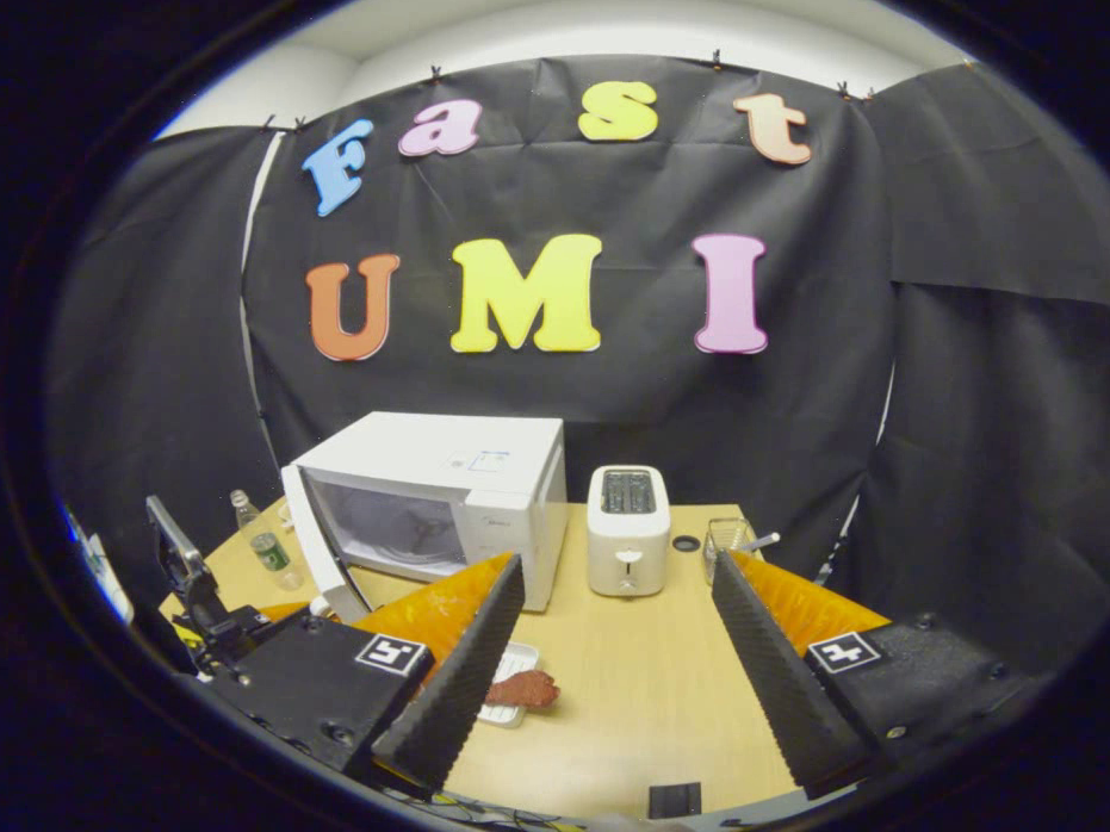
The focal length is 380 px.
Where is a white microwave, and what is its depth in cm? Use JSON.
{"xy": [427, 494], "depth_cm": 45.6}
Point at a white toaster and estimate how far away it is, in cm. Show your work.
Location: (628, 500)
Edges: (588, 530), (669, 530)
Span in the image = 669 - 588 = 81 px
Physical span ≈ 11.7 cm
Distance = focal length × physical span / span in the image = 380 × 11.7 / 81 = 54.9 cm
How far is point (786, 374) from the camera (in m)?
0.843
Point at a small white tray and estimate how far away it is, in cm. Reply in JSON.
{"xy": [518, 660], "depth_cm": 40.4}
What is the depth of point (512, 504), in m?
0.429
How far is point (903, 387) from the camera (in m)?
0.748
